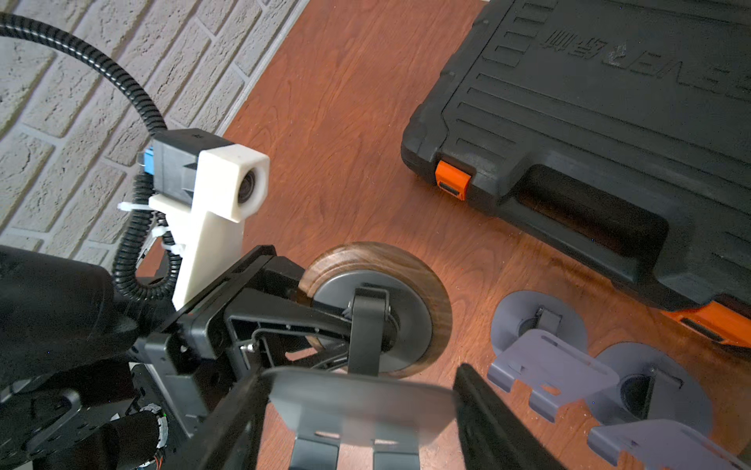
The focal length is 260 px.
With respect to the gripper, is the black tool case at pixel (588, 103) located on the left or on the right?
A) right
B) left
A
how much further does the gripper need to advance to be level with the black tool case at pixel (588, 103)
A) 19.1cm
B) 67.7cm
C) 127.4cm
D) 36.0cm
A
